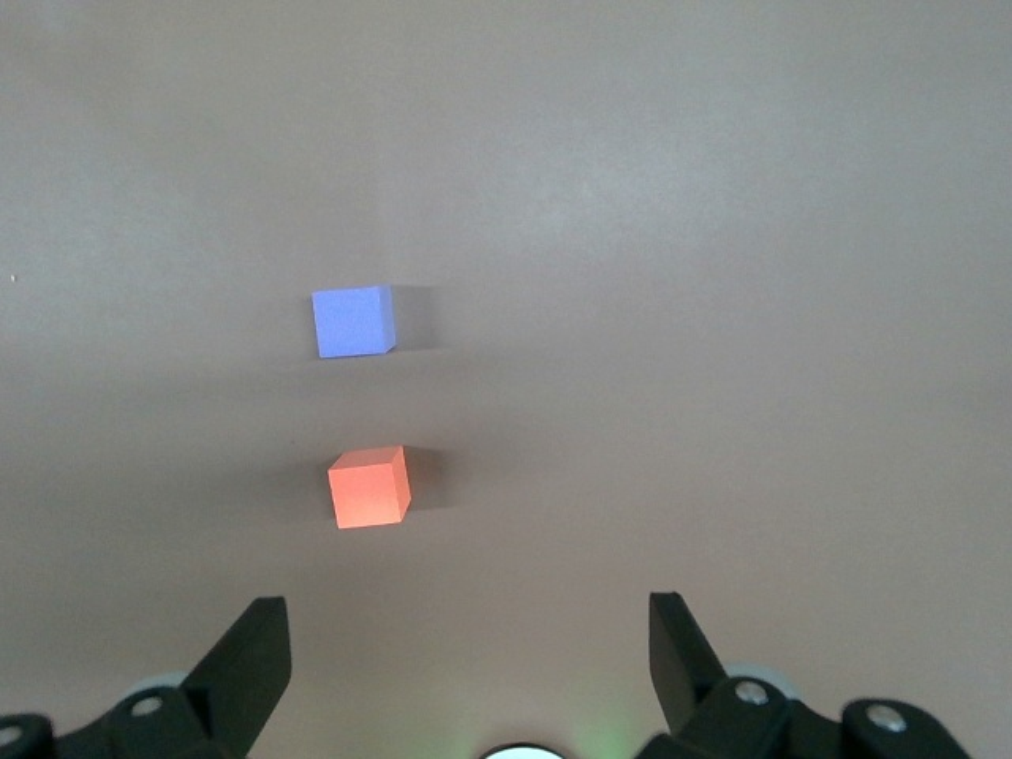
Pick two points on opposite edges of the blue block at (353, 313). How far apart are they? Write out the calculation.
Physical span ≈ 5.9 cm
Edges: (351, 288), (357, 354)
Apparent span = √((357 - 351)² + (354 - 288)²) = 66 px
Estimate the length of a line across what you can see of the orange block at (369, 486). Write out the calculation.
Physical span ≈ 7.5 cm
Edges: (365, 449), (374, 524)
Apparent span = √((374 - 365)² + (524 - 449)²) = 76 px
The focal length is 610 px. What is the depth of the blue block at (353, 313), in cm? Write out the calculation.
Distance = focal length · physical span / apparent span = 610 · 5.9 / 66 = 54.5 cm
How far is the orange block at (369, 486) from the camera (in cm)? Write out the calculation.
Distance = focal length · physical span / apparent span = 610 · 7.5 / 76 = 60.2 cm
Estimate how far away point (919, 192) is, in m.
0.572
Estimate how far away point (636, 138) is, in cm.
56.5
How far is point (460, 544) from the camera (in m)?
0.654
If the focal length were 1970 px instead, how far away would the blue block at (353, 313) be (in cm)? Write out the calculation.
Distance = focal length · physical span / apparent span = 1970 · 5.9 / 66 = 176.1 cm
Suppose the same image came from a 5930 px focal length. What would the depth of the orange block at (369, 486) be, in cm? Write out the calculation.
Distance = focal length · physical span / apparent span = 5930 · 7.5 / 76 = 585.2 cm
